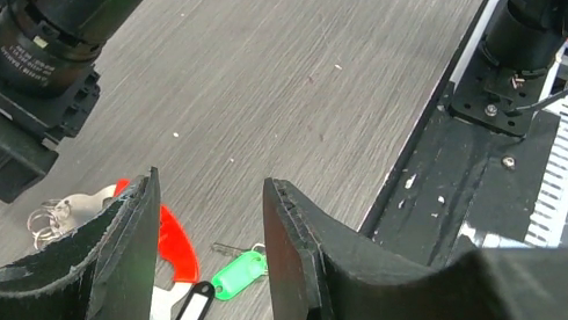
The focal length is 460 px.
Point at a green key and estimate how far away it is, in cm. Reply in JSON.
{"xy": [247, 268], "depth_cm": 35.9}
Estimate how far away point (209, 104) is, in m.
0.461
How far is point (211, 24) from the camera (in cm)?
52.7
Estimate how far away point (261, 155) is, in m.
0.423
